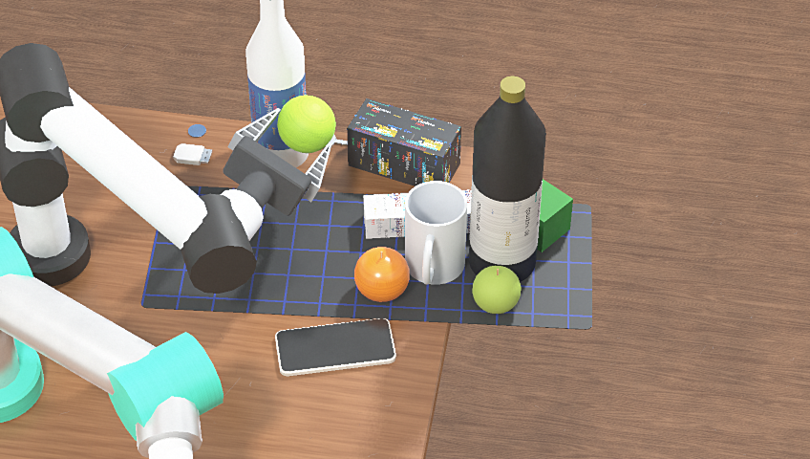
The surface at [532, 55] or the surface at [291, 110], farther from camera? surface at [532, 55]
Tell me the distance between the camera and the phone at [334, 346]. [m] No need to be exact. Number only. 2.3
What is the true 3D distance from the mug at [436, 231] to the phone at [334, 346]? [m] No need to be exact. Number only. 0.2
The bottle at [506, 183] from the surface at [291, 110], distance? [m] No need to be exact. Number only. 0.3
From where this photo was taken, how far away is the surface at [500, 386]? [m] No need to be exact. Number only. 3.3
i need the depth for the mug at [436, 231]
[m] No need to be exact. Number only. 2.3
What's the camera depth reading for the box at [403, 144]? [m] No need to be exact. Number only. 2.5
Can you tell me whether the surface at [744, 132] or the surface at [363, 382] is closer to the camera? surface at [363, 382]
